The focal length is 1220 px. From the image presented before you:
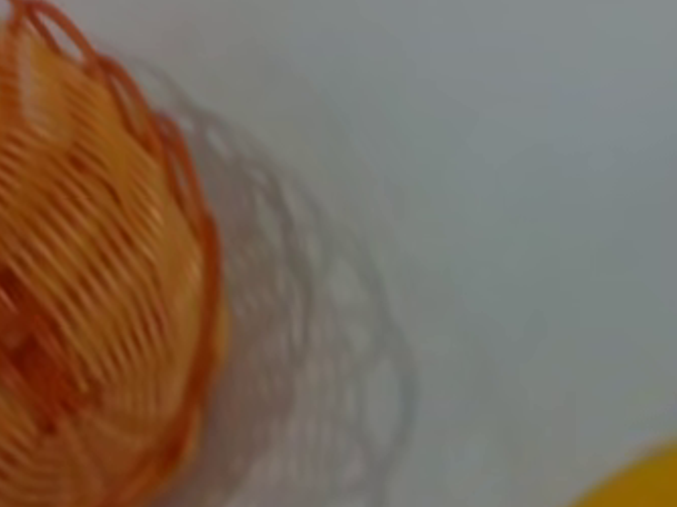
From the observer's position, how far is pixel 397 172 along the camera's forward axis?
0.293 m

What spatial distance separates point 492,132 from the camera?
28.9 cm

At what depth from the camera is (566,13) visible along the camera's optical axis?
300mm

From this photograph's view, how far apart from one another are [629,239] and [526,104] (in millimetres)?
47

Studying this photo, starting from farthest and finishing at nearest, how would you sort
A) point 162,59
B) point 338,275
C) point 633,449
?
point 162,59 → point 338,275 → point 633,449

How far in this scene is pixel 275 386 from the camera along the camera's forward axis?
27.3 centimetres

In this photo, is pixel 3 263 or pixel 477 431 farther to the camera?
pixel 3 263

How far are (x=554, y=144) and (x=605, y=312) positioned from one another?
46 mm

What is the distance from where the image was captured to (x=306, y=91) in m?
0.317

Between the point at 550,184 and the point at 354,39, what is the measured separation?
74mm

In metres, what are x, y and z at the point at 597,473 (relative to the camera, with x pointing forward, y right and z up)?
(0.238, 0.050, -0.043)

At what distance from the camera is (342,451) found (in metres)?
0.259

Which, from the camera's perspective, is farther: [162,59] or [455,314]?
[162,59]

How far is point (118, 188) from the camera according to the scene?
29.8 cm

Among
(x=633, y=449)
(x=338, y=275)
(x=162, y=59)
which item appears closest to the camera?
(x=633, y=449)

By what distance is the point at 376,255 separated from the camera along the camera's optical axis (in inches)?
11.10

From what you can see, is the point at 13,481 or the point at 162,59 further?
the point at 162,59

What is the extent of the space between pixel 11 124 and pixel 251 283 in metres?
0.079

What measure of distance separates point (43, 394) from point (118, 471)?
0.032 m

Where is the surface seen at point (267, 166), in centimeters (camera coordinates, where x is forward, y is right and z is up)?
(30.7, -1.8, 2.2)

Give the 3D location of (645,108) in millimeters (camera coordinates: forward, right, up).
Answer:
(277, 68, 32)

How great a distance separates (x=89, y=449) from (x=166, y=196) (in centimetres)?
6.2

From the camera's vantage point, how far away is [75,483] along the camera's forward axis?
0.272 metres
